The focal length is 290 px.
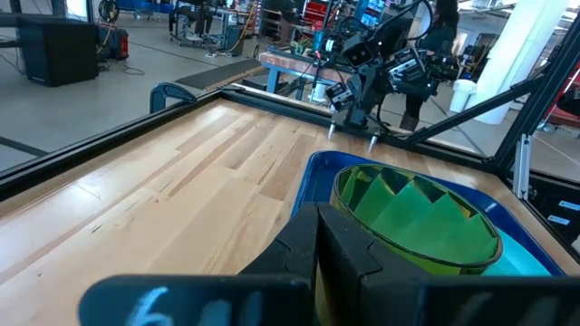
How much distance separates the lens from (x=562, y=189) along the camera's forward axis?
0.700 meters

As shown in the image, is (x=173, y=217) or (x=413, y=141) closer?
(x=173, y=217)

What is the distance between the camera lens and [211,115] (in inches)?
26.27

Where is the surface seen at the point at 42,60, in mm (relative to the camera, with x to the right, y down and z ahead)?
(-2392, -1008, 2778)

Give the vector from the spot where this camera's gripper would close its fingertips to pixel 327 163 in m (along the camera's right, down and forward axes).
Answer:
(0.058, -0.023, 0.452)

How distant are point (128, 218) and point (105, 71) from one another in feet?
13.454

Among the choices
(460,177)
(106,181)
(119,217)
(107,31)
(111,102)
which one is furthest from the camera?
(107,31)

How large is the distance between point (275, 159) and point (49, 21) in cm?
347.0

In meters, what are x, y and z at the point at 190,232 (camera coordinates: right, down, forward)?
(-0.116, 0.077, 0.335)

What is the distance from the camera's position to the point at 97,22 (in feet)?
11.930

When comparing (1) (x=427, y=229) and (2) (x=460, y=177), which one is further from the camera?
(2) (x=460, y=177)

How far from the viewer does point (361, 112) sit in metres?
0.739

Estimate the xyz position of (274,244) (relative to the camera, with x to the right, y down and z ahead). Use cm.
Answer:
(-0.4, 2.0, 7.3)

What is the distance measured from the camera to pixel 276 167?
0.514 meters

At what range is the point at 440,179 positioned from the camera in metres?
0.572

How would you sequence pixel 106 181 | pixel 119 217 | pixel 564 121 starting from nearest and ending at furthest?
pixel 119 217 < pixel 106 181 < pixel 564 121

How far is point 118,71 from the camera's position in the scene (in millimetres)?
3705

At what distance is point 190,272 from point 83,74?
3.762 m

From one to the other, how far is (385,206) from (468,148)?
75.9 centimetres

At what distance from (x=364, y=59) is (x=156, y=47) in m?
5.144

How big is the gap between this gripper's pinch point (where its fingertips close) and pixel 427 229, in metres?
0.113

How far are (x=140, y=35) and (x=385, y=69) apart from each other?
578.3 centimetres

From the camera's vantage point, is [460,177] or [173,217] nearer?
[173,217]

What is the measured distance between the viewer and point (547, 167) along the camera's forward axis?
3.048 m

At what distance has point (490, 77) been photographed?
12.220ft

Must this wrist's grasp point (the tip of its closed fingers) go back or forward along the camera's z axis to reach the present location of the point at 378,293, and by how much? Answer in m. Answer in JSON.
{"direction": "back", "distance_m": 0.058}

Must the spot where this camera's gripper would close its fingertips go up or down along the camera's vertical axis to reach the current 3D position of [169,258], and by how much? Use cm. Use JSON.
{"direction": "down", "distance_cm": 7.6}
